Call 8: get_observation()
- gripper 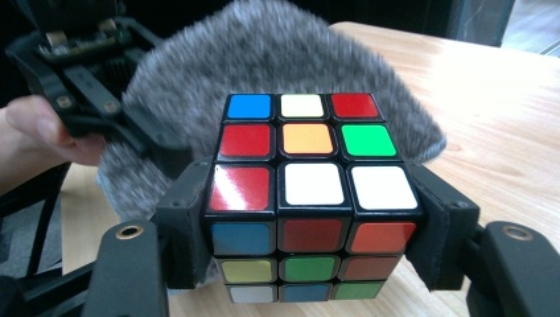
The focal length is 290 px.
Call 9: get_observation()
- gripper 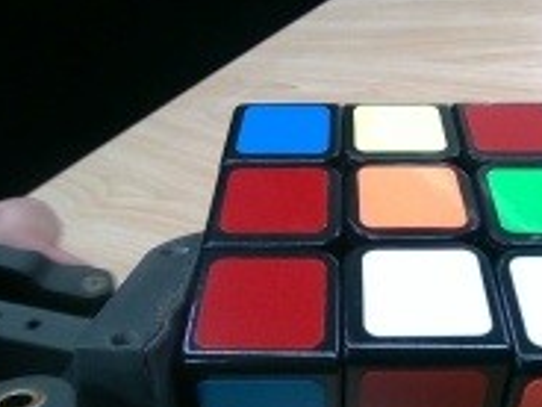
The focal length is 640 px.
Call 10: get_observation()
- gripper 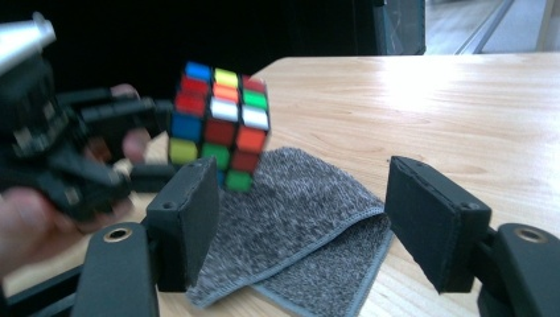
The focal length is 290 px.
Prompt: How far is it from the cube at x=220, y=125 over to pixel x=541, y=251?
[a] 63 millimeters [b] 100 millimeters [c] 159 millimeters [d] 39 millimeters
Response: c

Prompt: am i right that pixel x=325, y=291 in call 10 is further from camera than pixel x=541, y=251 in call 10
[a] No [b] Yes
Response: b

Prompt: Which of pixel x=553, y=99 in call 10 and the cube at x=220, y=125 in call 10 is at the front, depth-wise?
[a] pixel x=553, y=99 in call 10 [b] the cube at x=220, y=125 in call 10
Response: b

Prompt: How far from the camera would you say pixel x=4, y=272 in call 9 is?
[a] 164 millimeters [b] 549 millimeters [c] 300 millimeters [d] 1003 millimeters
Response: a

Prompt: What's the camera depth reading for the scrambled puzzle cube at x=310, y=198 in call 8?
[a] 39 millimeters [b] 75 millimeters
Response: b

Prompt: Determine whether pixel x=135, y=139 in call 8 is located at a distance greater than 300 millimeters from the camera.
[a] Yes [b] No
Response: b

